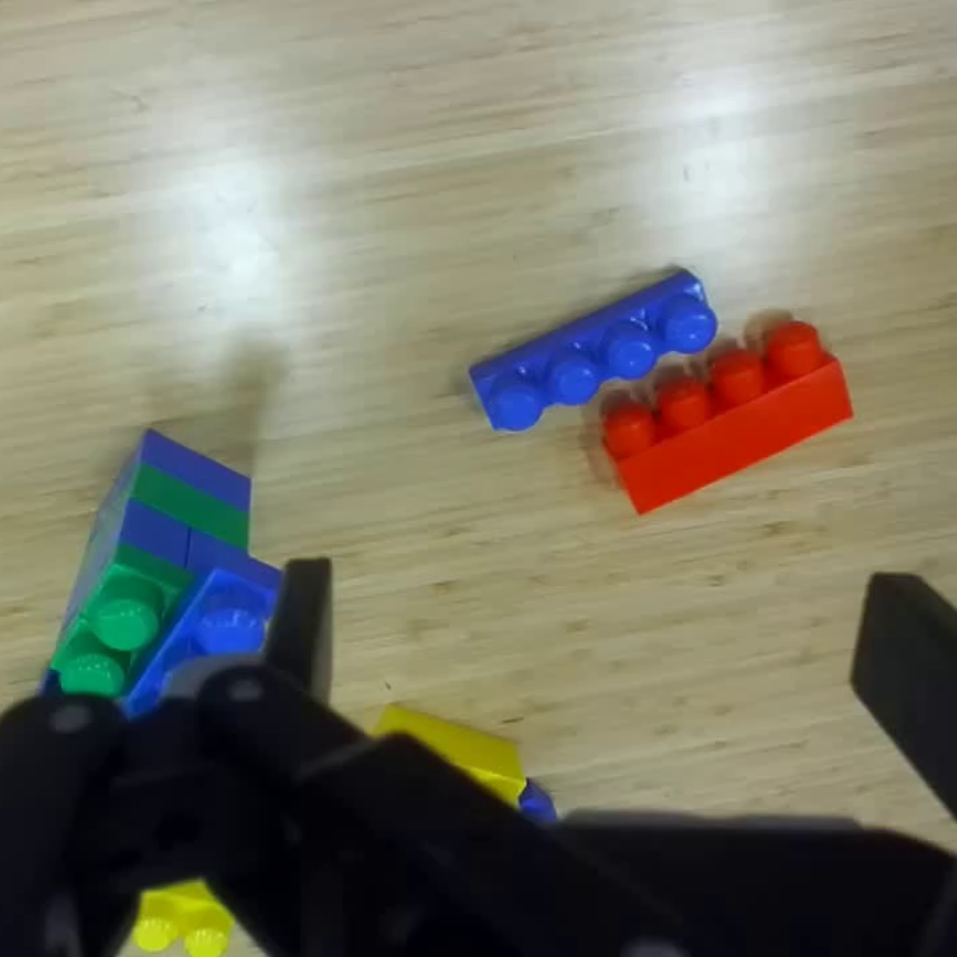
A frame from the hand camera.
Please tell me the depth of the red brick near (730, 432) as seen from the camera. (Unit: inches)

20.7 in.

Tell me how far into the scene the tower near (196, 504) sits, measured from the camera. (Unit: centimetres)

47.7 cm.

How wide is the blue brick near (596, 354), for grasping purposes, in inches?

1.5 in.

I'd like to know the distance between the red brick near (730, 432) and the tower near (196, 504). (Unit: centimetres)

28.3 cm.

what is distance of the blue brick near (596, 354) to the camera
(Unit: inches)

19.6 in.

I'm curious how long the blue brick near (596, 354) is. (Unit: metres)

0.124 m.

